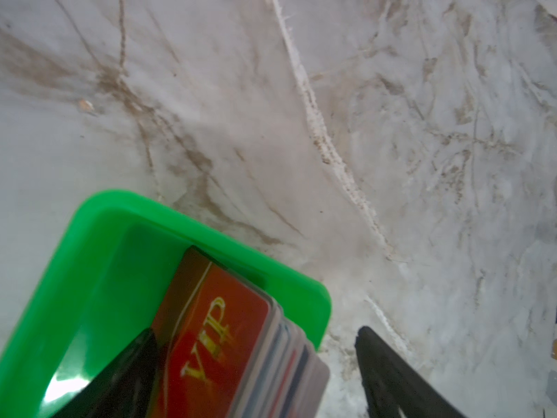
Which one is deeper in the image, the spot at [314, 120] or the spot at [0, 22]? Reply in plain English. My answer is the spot at [314, 120].
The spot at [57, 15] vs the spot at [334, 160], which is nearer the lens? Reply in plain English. The spot at [57, 15] is nearer.
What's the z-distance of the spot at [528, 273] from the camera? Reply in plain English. Roughly 265 millimetres from the viewpoint.
